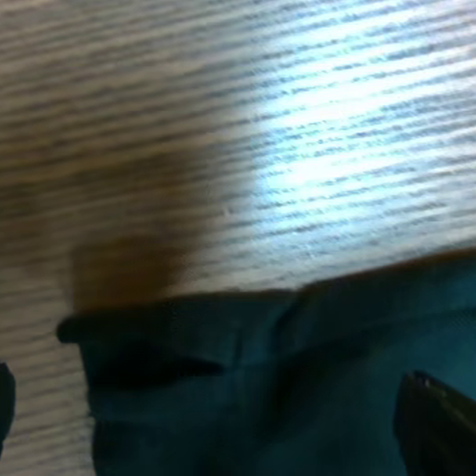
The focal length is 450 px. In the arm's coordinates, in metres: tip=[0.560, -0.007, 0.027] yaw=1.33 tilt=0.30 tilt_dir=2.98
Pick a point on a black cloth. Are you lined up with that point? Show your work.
Black cloth: at (244, 379)
Going straight down, the gripper lands at: (206, 336)
Error right in the image ≈ 0.010 m
Error up in the image ≈ -0.013 m
Image right, in the arm's axes = (cos(yaw), sin(yaw)) = (cos(1.33), sin(1.33)) = (0.238, 0.971)
Image up, in the arm's axes = (-sin(yaw), cos(yaw)) = (-0.971, 0.238)
Move = error right * image right + error up * image up = 0.010 * (0.238, 0.971) + (-0.013) * (-0.971, 0.238) = (0.015, 0.007) m
Target = tip + move = (0.560, -0.007) + (0.015, 0.007) = (0.575, 0.000) m
Distance to move = sqrt(0.015^2 + 0.007^2) = 0.017 m
Lined up (within 0.02 m)? 0.017 < 0.02, so yes
